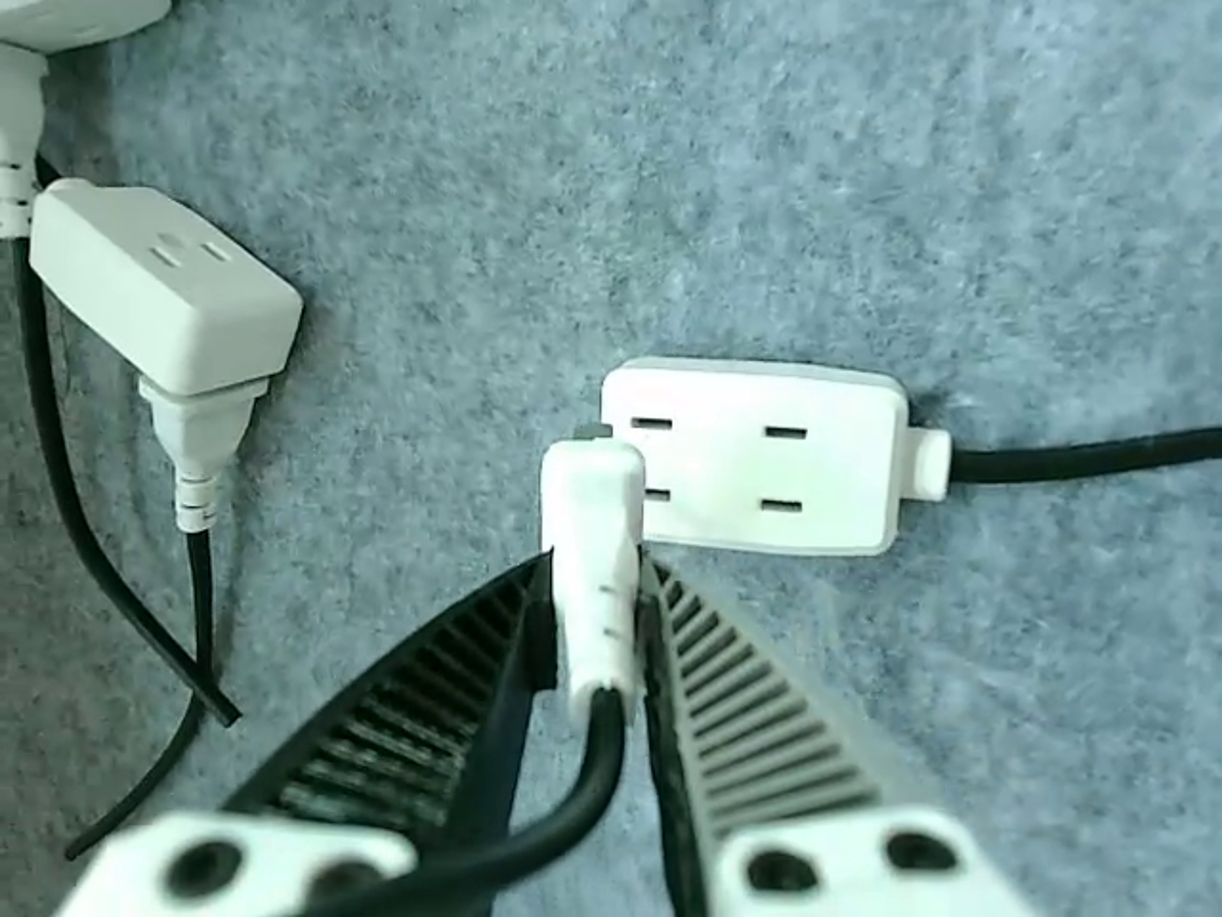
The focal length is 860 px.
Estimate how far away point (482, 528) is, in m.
0.184
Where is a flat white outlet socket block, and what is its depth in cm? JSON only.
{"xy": [764, 461], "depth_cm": 13.9}
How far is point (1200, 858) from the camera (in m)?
0.149
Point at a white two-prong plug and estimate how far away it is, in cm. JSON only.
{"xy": [594, 537], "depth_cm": 12.5}
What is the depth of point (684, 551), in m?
0.169
